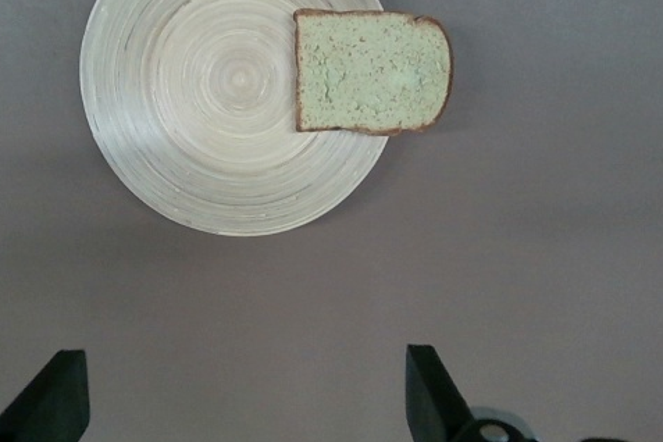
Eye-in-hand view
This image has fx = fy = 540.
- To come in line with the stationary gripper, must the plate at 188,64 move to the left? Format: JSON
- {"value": false}
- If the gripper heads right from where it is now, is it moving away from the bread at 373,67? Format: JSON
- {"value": false}
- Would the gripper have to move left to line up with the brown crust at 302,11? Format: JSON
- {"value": false}
